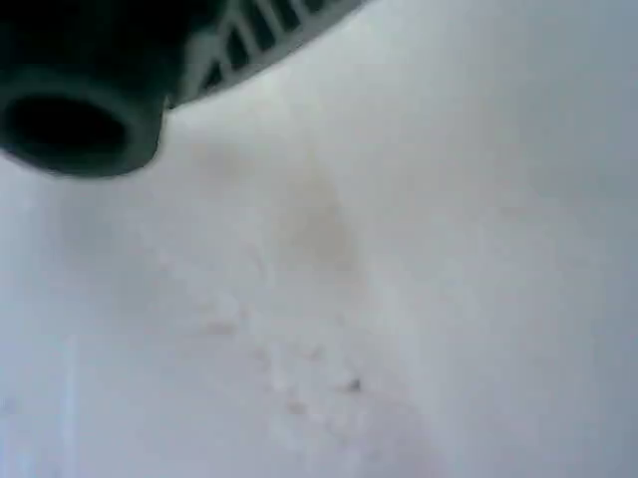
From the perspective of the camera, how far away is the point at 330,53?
14.4 cm

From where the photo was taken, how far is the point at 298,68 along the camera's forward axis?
147mm

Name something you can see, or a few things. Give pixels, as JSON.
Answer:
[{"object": "dark tube", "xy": [70, 119]}]

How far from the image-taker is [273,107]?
15.2 cm

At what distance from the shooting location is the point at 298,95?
0.490 ft

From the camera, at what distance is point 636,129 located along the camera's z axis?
0.461 ft

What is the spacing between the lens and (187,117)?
15.6cm
